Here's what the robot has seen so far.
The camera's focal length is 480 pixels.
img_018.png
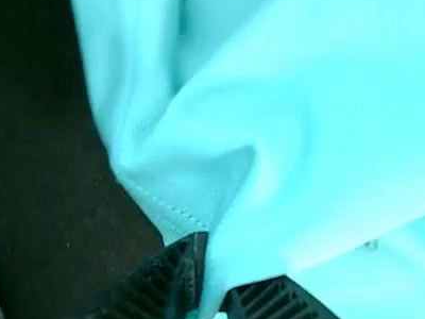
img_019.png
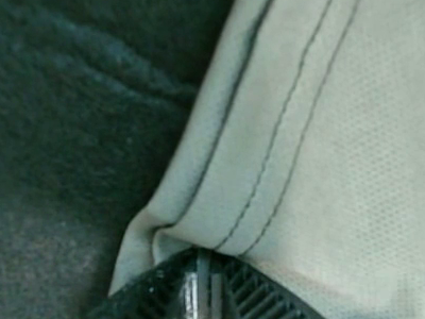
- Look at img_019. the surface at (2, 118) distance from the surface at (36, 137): 1.1 cm
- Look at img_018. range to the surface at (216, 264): 12.2 cm
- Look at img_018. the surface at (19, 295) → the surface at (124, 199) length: 7.4 cm
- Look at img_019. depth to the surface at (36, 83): 13.7 cm
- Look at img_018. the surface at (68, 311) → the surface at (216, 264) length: 14.1 cm
